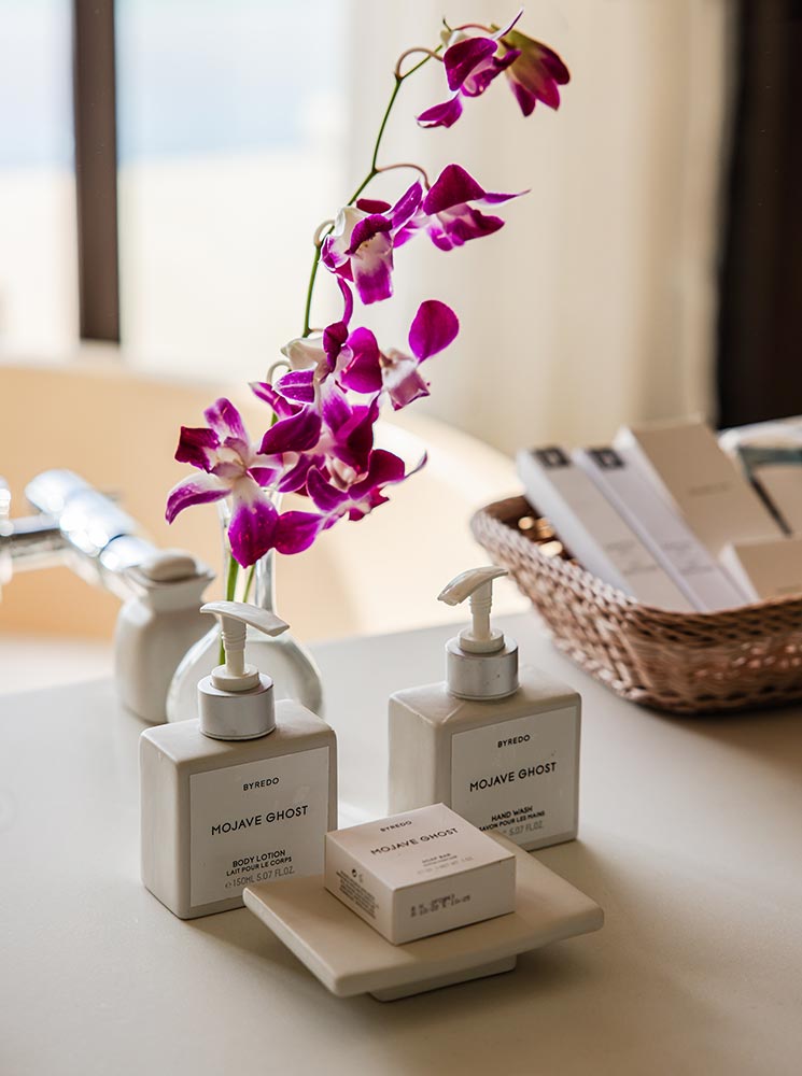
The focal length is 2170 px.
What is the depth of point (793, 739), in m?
1.09
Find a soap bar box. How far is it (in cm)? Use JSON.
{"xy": [420, 873], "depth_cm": 83.9}
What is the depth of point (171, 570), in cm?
109.8
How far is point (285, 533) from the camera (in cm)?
89.2
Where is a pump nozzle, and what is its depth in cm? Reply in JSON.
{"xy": [479, 641], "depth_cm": 93.0}
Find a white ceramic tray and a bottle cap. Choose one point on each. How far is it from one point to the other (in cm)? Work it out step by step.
White ceramic tray: at (425, 957), depth ≈ 82.8 cm
Bottle cap: at (237, 679), depth ≈ 88.5 cm
Difference across the image ≈ 12.8 cm
Depth difference = 88.5 - 82.8 = 5.7 cm
Distance = √(difference across the image² + depth difference²) = √(12.8² + 5.7²) = 14.0 cm
